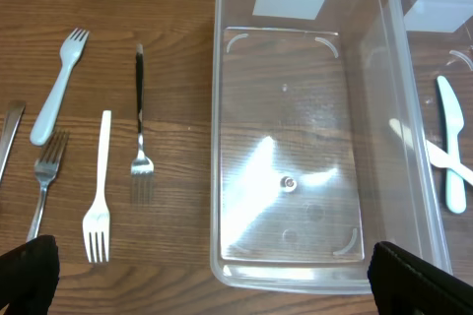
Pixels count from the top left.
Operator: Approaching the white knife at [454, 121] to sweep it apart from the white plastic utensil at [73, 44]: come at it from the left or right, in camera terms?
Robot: left
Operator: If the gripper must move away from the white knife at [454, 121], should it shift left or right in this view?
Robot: left
